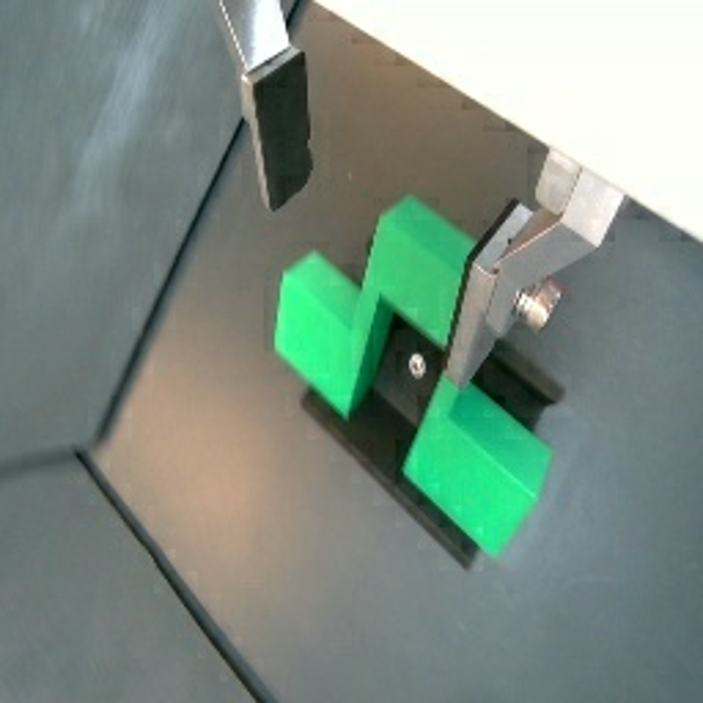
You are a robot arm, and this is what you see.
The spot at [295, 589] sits 29.4 cm from the camera.
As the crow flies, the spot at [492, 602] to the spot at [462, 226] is 17.6 cm.
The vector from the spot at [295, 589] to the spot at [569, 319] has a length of 22.1 cm.
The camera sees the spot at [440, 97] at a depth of 29.0 cm.
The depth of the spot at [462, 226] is 27.9 cm.
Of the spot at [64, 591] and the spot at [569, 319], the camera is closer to the spot at [569, 319].
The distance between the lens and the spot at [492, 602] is 25.6 cm.
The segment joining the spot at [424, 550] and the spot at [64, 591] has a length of 25.3 cm.
